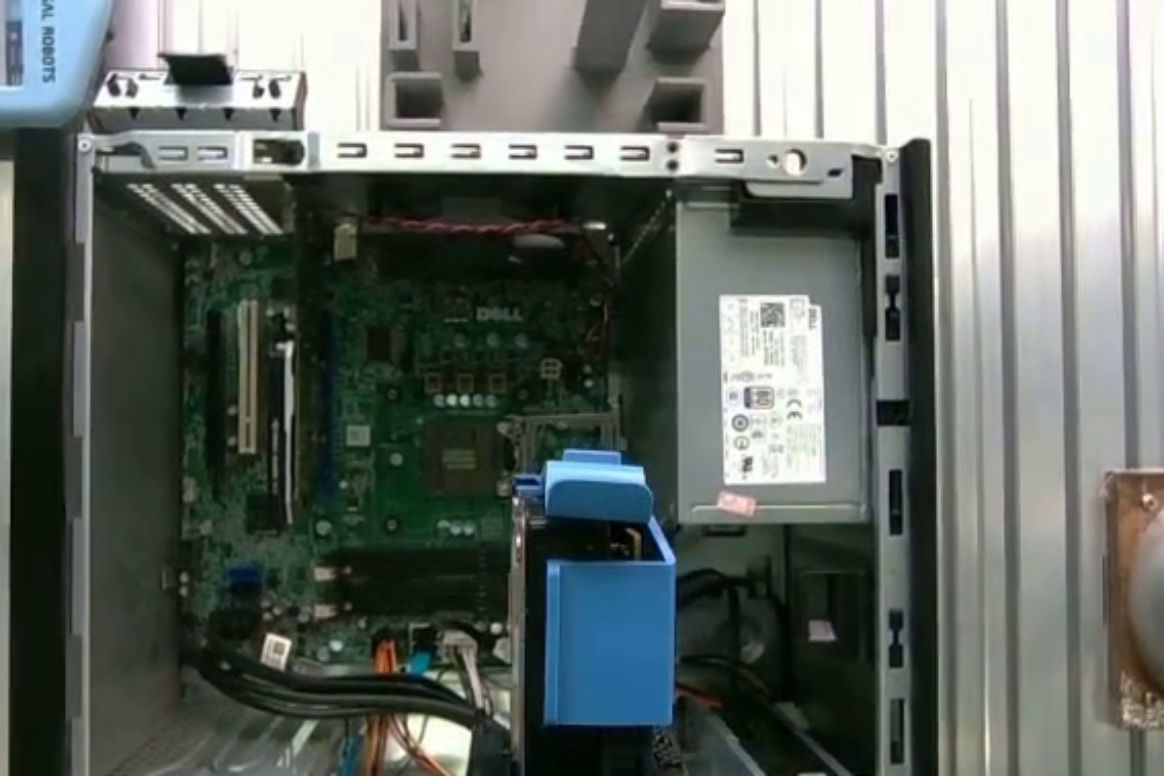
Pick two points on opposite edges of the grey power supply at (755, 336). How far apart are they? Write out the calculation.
True size ~ 13.0 cm
Edges: (748, 519), (761, 198)
Size in pixels = sqrt((761 - 748)**2 + (519 - 198)**2) = 321 px
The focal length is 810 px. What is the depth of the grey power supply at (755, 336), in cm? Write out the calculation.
Distance = focal length * true size / size in pixels = 810 * 13.0 / 321 = 32.8 cm
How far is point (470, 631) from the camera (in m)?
0.448
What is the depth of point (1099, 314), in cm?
50.0
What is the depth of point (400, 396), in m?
0.467
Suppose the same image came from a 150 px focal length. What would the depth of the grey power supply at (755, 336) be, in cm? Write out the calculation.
Distance = focal length * true size / size in pixels = 150 * 13.0 / 321 = 6.1 cm
